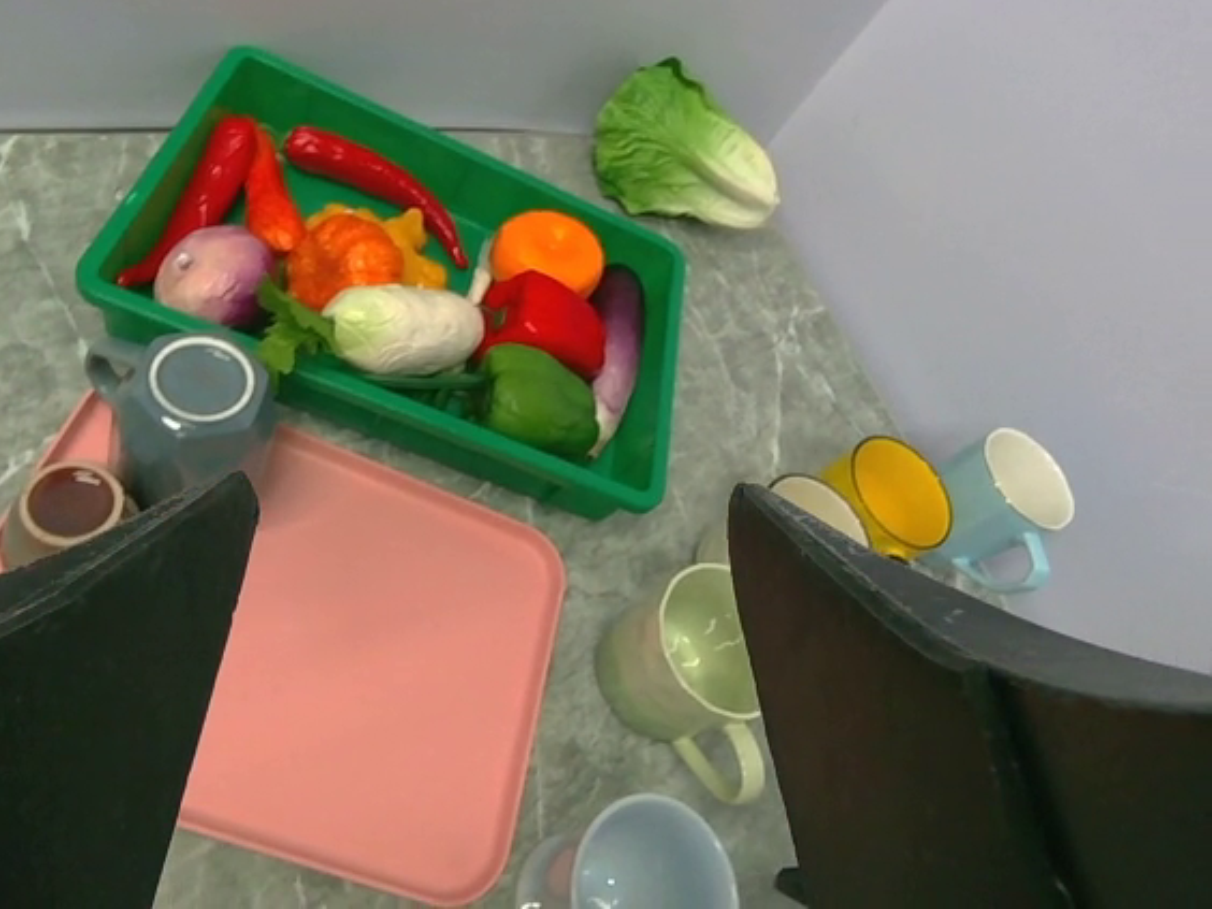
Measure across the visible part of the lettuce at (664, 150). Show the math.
Real size ≈ 16.4 cm
Opposite edges: (611, 95), (740, 228)
Size in the image = √((740 - 611)² + (228 - 95)²) = 185 px
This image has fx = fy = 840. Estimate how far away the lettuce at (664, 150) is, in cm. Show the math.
Depth = focal length × real size / size in the image = 840 × 16.4 / 185 = 74.5 cm
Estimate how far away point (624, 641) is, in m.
0.49
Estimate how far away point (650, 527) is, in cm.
59.9
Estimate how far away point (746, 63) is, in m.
0.78
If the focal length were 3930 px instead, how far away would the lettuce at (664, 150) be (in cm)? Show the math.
Depth = focal length × real size / size in the image = 3930 × 16.4 / 185 = 348.4 cm
